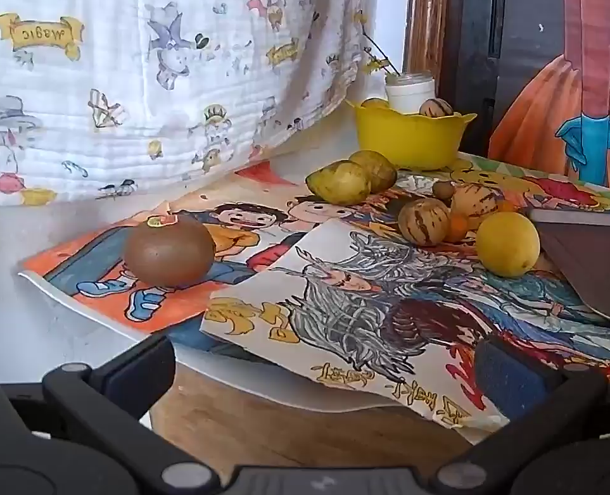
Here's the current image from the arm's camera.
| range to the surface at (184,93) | 38.5 cm |
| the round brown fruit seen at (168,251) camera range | 29.9 cm |
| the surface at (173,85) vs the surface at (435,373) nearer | The surface at (435,373) |
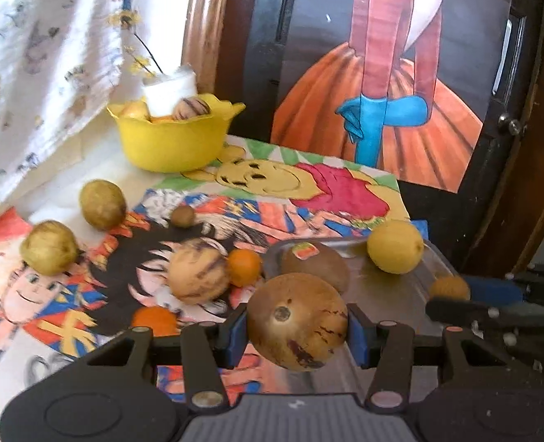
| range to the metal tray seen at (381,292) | 27.4 cm |
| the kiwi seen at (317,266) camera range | 23.8 cm |
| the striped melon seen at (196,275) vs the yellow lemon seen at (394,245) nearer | The striped melon |
